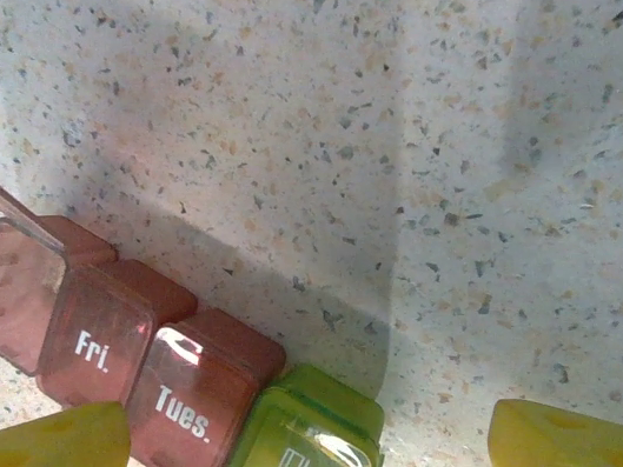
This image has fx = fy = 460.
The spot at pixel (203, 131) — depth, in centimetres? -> Approx. 12.3 centimetres
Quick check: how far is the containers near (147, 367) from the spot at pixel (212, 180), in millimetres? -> Approx. 50 millimetres
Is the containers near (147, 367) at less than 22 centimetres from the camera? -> Yes
